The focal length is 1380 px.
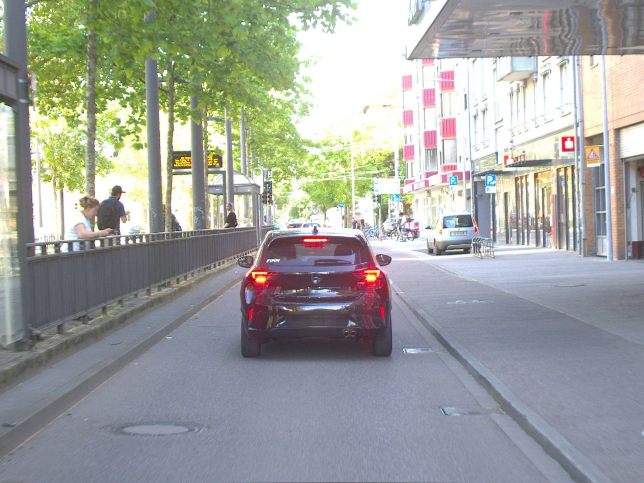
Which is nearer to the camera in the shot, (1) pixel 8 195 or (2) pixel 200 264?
(1) pixel 8 195

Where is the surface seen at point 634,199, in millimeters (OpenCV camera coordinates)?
(9338, -1243, 41053)

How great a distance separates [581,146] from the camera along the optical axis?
46624 millimetres

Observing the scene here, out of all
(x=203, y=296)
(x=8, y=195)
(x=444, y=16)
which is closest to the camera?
(x=8, y=195)

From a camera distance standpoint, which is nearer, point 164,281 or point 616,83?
point 164,281

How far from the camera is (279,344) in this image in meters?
14.5

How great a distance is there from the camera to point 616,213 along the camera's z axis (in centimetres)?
4424

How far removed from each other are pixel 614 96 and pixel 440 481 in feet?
117

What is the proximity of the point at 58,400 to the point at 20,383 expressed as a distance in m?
0.41

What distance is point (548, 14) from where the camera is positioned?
2016 cm

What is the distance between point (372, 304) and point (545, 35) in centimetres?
959

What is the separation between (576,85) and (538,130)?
8010 millimetres

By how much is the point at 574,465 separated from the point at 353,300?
601 centimetres

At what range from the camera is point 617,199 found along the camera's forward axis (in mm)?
44286

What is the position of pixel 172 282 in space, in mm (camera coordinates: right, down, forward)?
(-2496, 679, 23018)

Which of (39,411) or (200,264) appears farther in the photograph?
(200,264)

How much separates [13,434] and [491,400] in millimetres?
4499

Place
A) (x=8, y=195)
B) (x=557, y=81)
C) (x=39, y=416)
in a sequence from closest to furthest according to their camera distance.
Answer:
(x=39, y=416)
(x=8, y=195)
(x=557, y=81)

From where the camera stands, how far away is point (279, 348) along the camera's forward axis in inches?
590

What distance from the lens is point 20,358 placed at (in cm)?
1263

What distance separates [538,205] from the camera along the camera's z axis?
192 ft

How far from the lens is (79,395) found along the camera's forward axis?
11.7 meters

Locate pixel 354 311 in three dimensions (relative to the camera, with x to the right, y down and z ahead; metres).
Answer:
(0.34, 0.73, 14.51)
